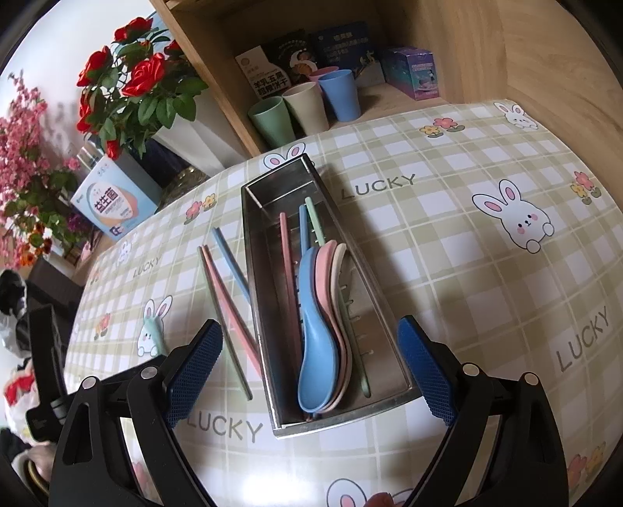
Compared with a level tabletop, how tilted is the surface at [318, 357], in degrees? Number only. 12
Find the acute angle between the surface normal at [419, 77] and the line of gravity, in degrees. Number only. 88
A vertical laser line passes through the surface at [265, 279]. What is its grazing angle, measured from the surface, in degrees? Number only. 5
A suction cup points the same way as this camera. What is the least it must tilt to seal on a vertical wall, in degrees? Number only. 49
